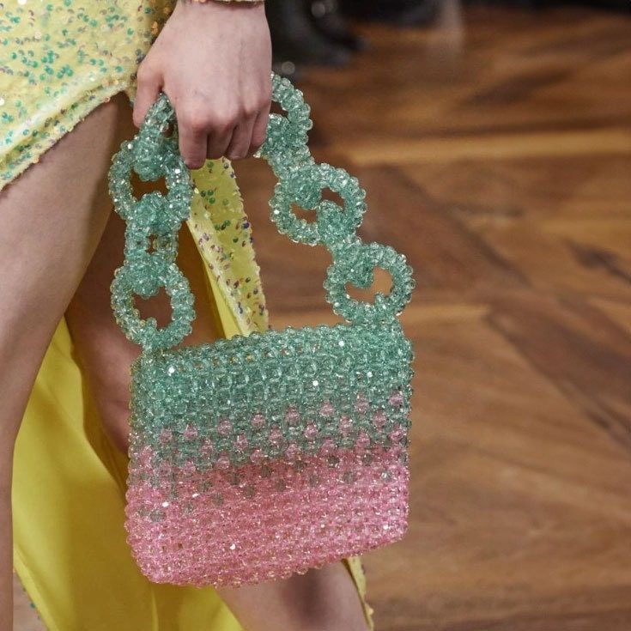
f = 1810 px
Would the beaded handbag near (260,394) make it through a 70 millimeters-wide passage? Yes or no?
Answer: No.
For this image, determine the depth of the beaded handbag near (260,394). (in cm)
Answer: 118.0
